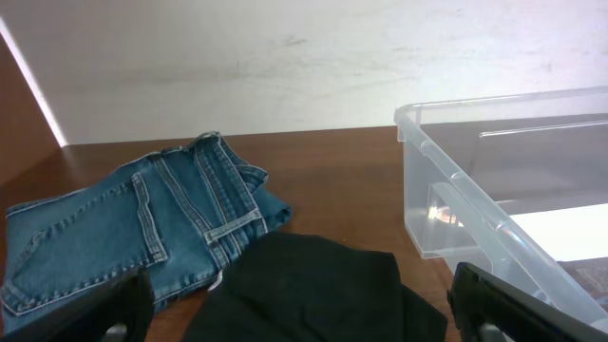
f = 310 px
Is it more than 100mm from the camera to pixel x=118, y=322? No
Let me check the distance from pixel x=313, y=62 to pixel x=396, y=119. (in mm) 306
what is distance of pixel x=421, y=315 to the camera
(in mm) 242
